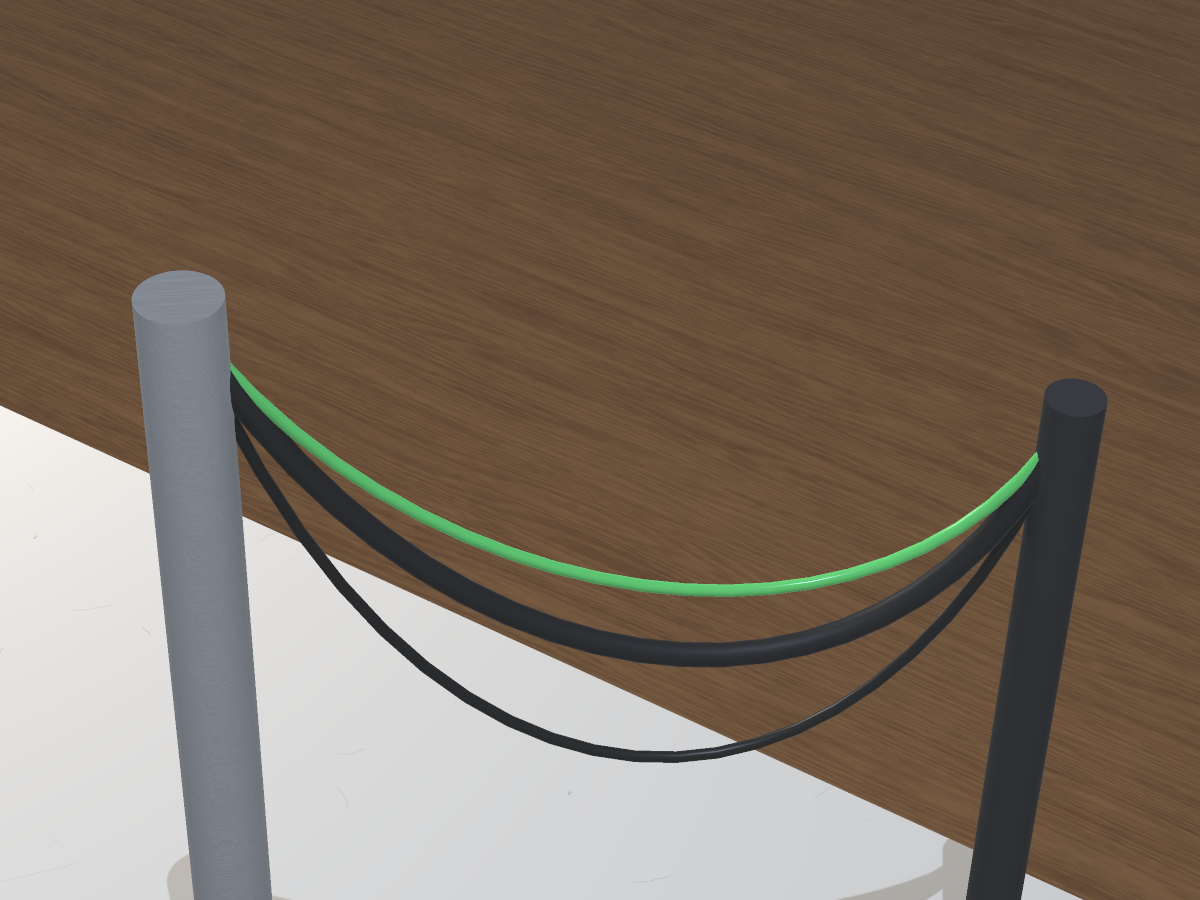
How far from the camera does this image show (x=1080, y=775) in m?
2.231

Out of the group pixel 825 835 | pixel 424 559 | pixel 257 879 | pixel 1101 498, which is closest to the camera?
pixel 424 559

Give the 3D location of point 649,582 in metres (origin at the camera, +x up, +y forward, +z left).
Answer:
(-0.037, 0.779, -0.014)

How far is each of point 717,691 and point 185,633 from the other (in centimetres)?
156.5

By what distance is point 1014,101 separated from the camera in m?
3.034

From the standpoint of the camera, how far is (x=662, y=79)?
3054 mm

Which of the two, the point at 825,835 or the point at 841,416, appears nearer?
the point at 825,835

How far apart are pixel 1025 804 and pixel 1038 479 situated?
0.415ft

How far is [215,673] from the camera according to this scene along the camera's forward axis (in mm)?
763

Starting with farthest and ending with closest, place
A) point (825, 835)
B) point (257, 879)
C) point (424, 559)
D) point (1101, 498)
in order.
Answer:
point (1101, 498)
point (825, 835)
point (257, 879)
point (424, 559)

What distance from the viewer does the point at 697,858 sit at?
99.6cm

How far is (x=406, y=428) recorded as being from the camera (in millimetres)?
2562

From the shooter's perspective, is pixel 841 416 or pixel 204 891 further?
pixel 841 416

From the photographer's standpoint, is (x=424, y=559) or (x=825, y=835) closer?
(x=424, y=559)

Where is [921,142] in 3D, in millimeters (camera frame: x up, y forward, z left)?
(330, 2965, -345)

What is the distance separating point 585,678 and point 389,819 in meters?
0.104

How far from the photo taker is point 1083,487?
76.8cm

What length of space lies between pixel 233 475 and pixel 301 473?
18 millimetres

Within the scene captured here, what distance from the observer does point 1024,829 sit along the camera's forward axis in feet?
2.802

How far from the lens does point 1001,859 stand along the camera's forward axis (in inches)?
33.90

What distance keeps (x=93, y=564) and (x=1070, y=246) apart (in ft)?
6.084

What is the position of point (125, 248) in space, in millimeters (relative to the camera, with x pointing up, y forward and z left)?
(203, 2778, 477)

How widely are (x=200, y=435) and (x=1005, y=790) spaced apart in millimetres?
283
